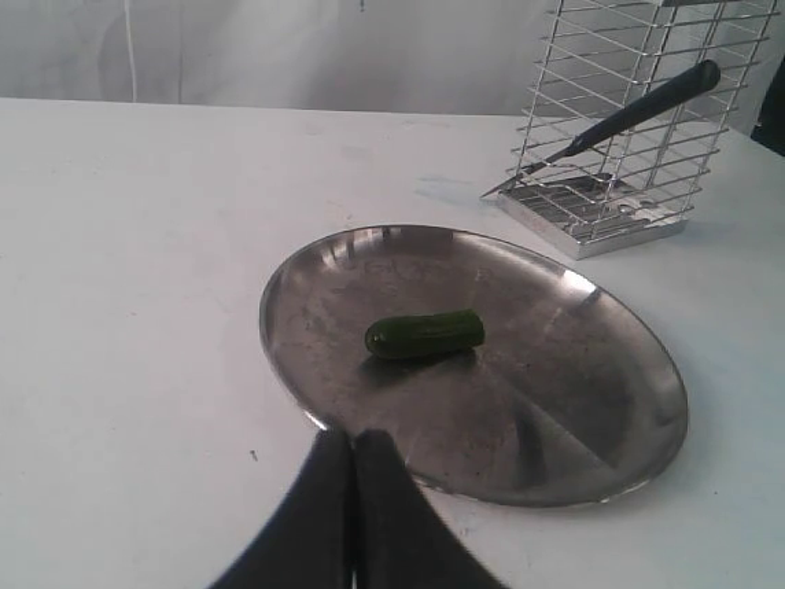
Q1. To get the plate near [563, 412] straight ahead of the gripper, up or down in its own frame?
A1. down

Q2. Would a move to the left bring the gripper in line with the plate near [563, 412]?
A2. no

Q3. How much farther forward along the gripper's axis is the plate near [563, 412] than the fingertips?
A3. 24.0 centimetres

